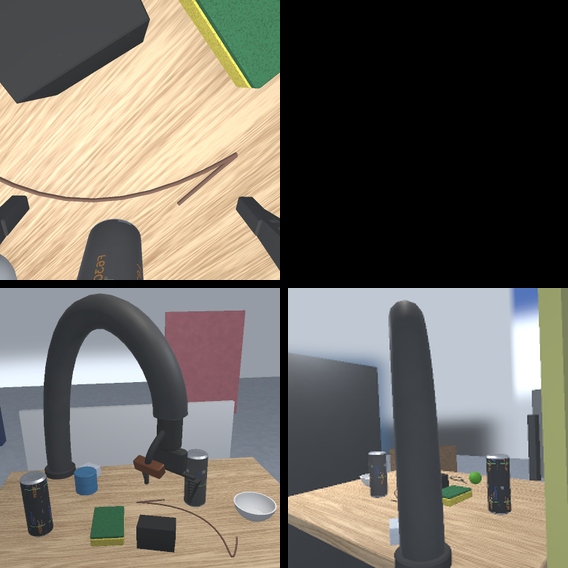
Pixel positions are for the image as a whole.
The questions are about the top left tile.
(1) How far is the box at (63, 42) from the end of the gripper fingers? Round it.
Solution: About 0.08 meters.
